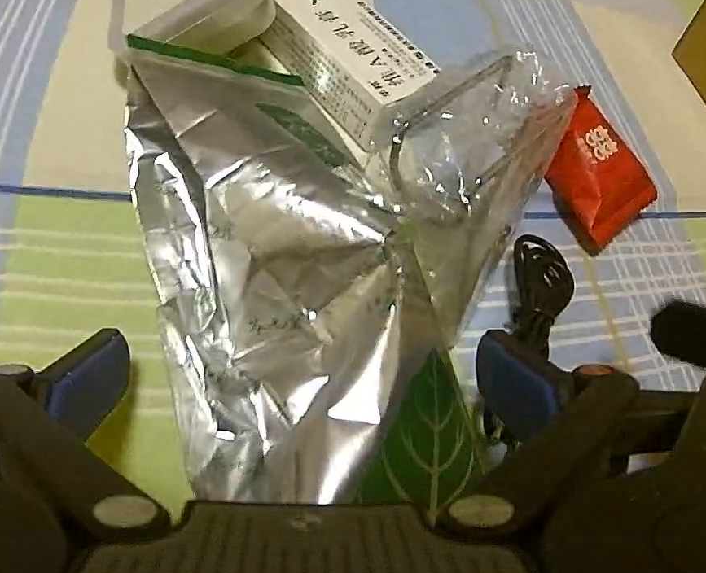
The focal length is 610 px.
depth at pixel (295, 155): 152 mm
deeper object, pixel (55, 31) vs pixel (247, 318): pixel (55, 31)
pixel (268, 420) depth value: 128 mm
distance between pixel (268, 420) and pixel (47, 46): 179 mm
pixel (47, 46) vs pixel (650, 543) nearer: pixel (650, 543)
depth reading for pixel (85, 286): 168 mm
real distance pixel (55, 31) to pixel (295, 155): 142 mm
